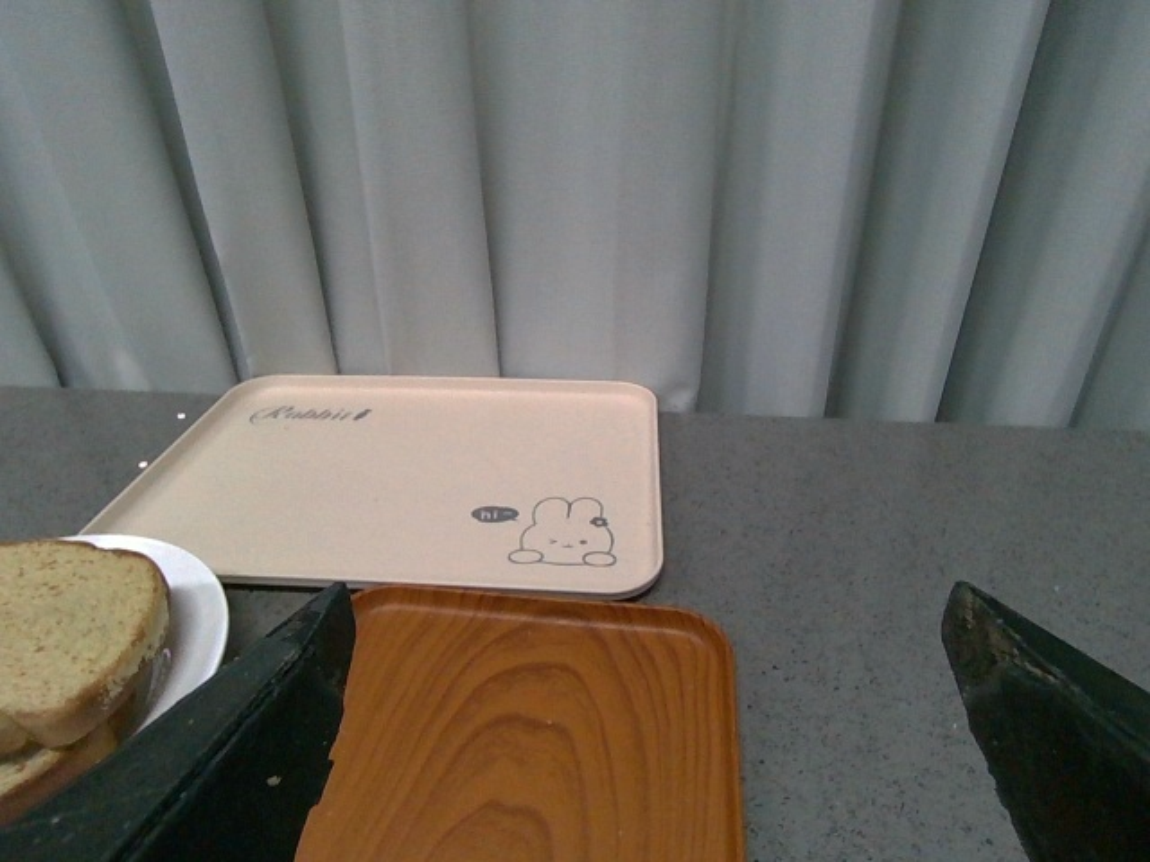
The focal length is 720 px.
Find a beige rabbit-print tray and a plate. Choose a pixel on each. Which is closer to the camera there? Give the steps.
Beige rabbit-print tray: at (309, 480), depth ≈ 53.3 cm
Plate: at (198, 602), depth ≈ 37.9 cm
Comparison: 37.9 < 53.3
Closer: plate
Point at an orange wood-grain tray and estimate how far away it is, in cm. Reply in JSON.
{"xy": [521, 728], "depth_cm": 34.6}
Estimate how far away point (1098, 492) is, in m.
0.516
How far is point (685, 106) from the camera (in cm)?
49.8
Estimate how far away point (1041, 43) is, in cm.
49.1
